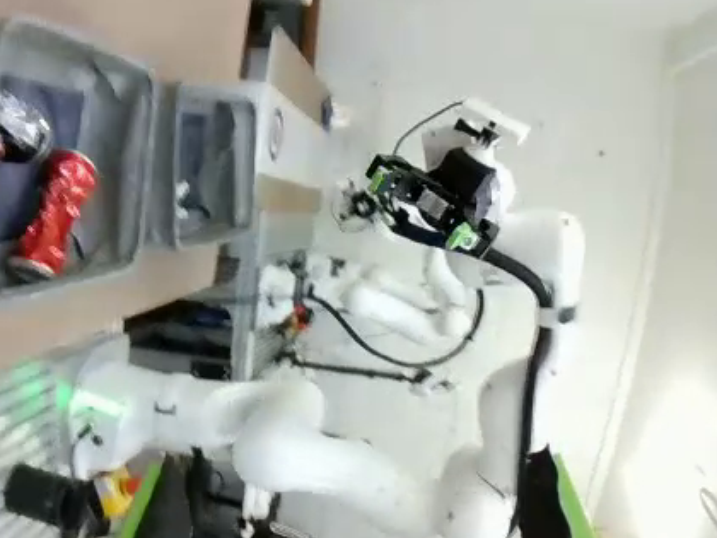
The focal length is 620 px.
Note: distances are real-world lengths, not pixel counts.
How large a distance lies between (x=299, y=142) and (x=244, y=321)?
2.798 ft

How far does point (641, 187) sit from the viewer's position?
3375 millimetres

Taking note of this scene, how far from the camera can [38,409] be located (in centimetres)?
82.5

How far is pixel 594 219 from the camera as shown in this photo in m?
3.42

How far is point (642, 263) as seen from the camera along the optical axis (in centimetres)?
340.7

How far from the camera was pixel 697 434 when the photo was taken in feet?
8.18

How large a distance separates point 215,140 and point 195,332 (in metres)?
1.64

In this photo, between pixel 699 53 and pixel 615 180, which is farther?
pixel 615 180

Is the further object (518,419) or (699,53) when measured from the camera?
(699,53)

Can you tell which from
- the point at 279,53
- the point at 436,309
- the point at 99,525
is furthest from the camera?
the point at 436,309

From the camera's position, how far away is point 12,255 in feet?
1.66

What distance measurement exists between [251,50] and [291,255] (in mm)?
929

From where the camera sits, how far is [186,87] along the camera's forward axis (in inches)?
28.80

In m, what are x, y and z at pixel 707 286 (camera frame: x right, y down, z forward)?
(1.689, 0.058, 2.672)

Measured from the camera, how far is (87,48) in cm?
48.2

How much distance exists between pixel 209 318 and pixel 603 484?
2.61 metres

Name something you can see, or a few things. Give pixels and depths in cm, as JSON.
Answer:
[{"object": "red can", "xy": [53, 210], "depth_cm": 52.6}]

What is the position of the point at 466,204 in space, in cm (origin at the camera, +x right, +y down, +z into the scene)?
(11.9, -7.1, 66.9)
